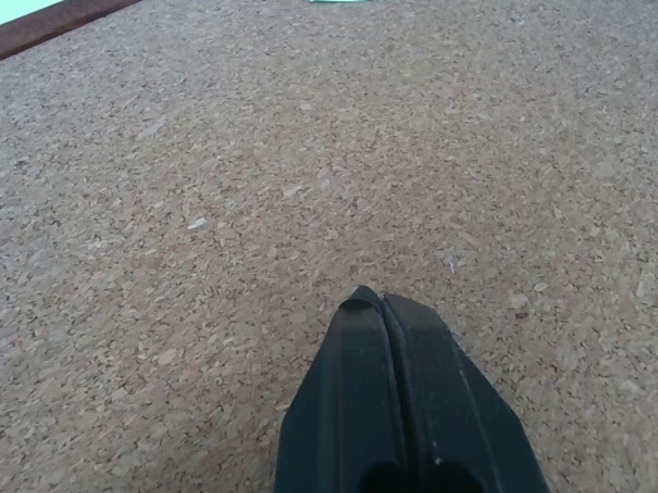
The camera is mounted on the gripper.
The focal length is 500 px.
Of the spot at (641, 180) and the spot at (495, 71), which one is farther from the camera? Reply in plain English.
The spot at (495, 71) is deeper.

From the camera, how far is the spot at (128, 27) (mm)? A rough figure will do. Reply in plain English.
It's about 185 millimeters away.

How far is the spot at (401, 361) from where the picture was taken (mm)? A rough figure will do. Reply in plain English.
73 millimeters, roughly.

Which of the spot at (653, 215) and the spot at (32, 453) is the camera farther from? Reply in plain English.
Farther: the spot at (653, 215)

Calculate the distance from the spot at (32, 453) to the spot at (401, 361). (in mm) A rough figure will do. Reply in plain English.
The distance is about 70 millimeters.

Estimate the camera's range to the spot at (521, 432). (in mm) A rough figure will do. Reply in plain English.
Approximately 65 millimeters.

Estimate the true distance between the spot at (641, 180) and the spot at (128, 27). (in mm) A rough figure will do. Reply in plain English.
Around 177 millimeters.

